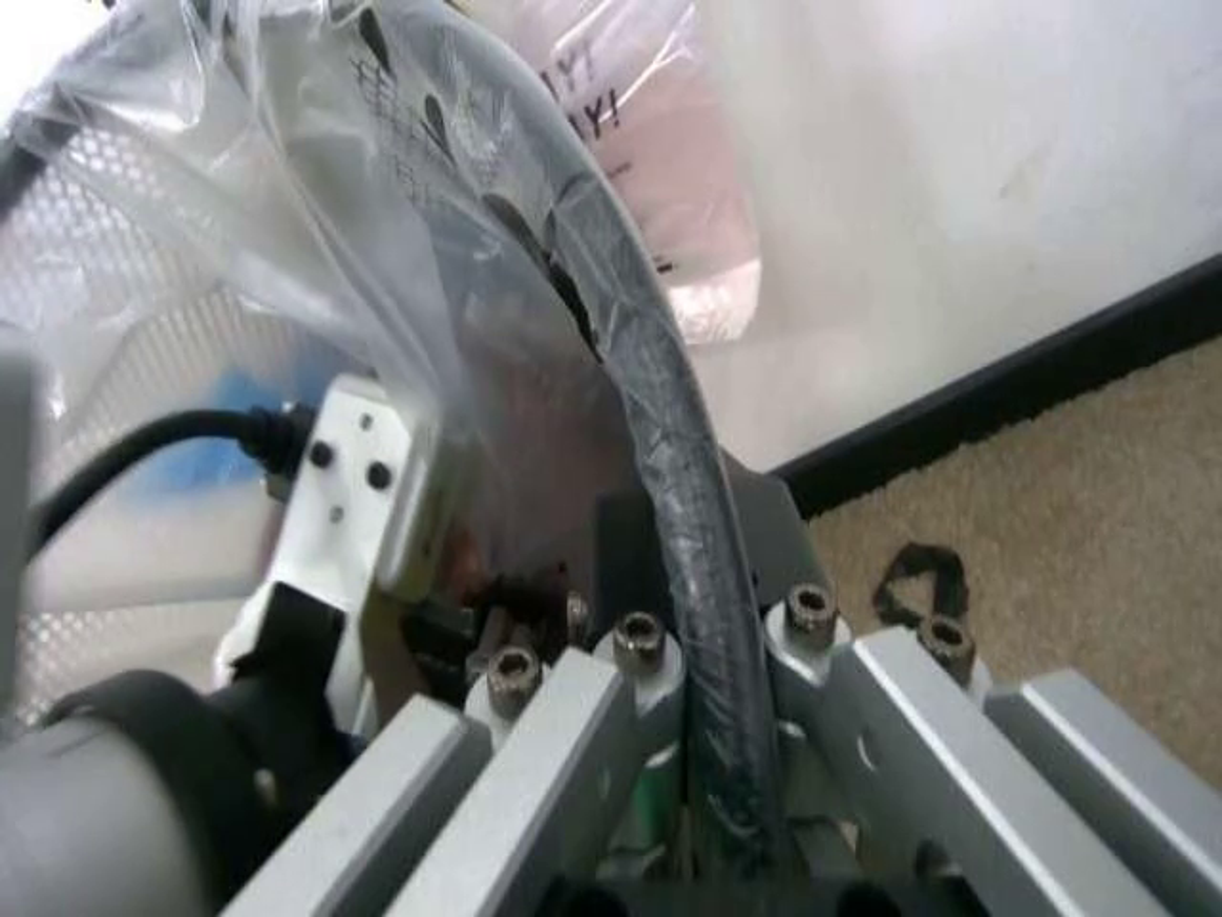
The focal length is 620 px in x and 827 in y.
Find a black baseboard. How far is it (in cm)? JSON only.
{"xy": [1169, 316], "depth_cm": 44.0}
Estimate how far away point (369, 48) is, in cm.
11.3
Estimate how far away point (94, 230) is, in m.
0.148
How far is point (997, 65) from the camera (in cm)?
36.6
